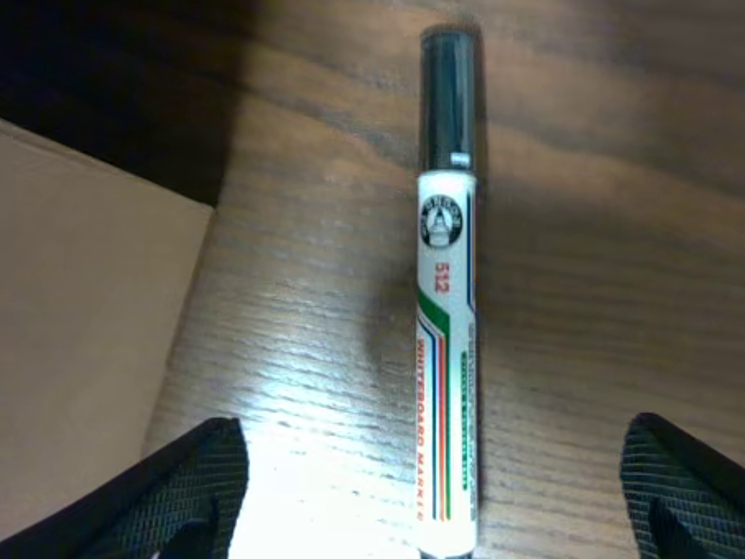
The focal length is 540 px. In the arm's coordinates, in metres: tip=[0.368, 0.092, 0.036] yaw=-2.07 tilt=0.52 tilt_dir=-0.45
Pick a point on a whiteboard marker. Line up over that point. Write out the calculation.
Whiteboard marker: pixel (446, 296)
Where the gripper would land: (433, 419)
Offset right in the picture ≈ 0.003 m
Offset up in the picture ≈ 0.029 m
Picture right, in the arm's axes = (cos(yaw), sin(yaw)) = (cos(-2.07), sin(-2.07)) = (-0.479, -0.878)
Picture up, in the arm's axes = (-sin(yaw), cos(yaw)) = (0.878, -0.479)
Move = offset right × picture right + offset up × picture up = 0.003 × (-0.479, -0.878) + 0.029 × (0.878, -0.479) = (0.024, -0.017) m
Goal = tip + move = (0.368, 0.092) + (0.024, -0.017) = (0.392, 0.075) m
Distance to move = √(0.024² + (-0.017)²) = 0.029 m
Already lined up (within 0.02 m)? 0.029 ≥ 0.02, so no
